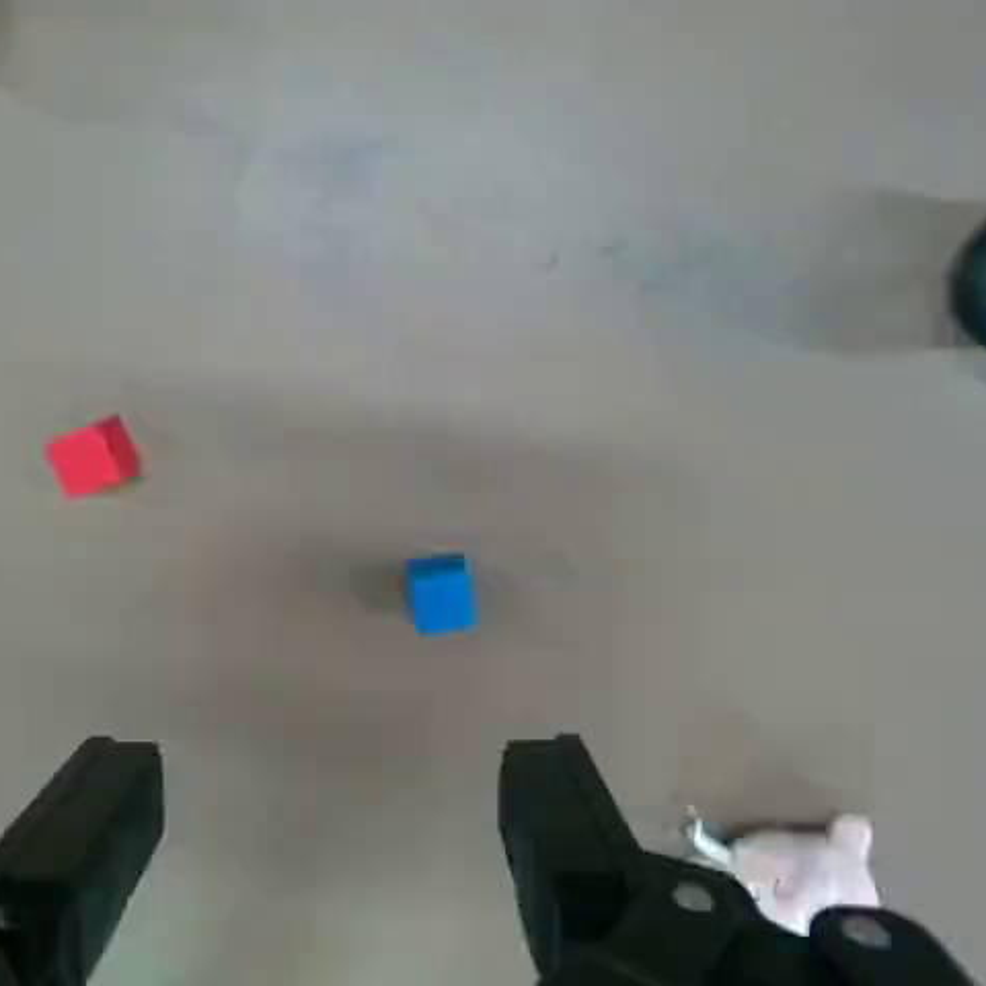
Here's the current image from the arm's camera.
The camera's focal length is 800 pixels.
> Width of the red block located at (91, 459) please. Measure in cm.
4.8
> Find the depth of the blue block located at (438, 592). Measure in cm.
46.4
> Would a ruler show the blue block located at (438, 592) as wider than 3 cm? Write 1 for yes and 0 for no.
1
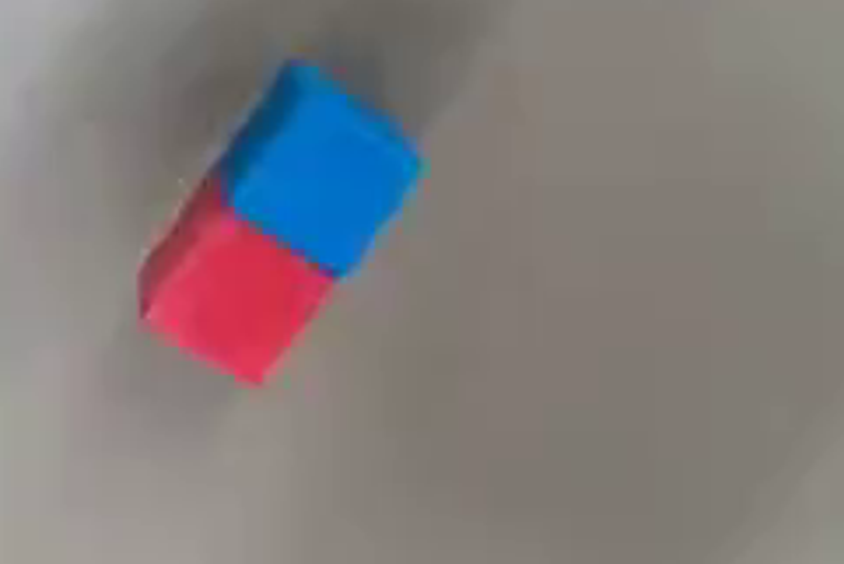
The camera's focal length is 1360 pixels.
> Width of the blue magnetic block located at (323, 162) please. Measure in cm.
4.3
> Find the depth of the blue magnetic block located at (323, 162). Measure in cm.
32.4
